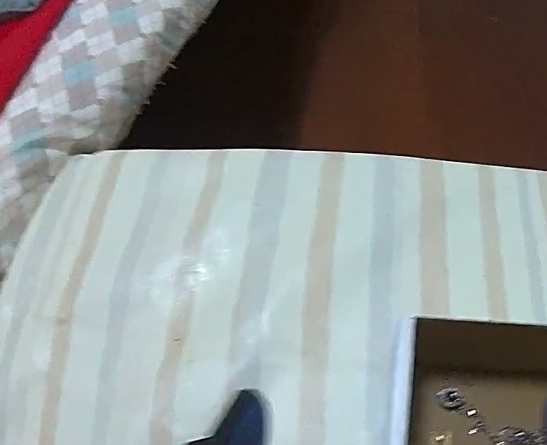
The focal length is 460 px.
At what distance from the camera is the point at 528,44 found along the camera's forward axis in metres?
1.014

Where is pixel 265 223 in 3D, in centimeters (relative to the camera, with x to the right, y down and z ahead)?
(-0.5, 0.1, 27.9)

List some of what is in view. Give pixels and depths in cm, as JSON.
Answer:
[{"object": "bed", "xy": [64, 13], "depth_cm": 42.8}]

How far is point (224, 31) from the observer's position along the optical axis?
1.154m

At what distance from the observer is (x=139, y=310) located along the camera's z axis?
0.262m

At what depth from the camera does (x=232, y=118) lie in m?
0.965

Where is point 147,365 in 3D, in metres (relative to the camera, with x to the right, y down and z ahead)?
(-0.075, 0.077, 0.243)

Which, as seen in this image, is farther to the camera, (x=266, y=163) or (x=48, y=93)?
(x=48, y=93)

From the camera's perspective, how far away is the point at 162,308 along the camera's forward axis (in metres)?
0.260

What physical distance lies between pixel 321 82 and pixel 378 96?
0.132 metres

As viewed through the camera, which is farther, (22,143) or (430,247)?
(22,143)

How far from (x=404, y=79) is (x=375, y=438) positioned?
913 millimetres

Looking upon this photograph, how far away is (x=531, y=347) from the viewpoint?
170 mm

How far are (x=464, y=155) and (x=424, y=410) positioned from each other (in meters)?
0.738

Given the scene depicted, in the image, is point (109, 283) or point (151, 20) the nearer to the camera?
point (109, 283)

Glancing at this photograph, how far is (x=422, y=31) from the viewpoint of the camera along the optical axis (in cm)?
106.8

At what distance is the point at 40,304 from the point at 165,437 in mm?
128

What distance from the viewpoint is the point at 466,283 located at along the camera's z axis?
0.780 feet
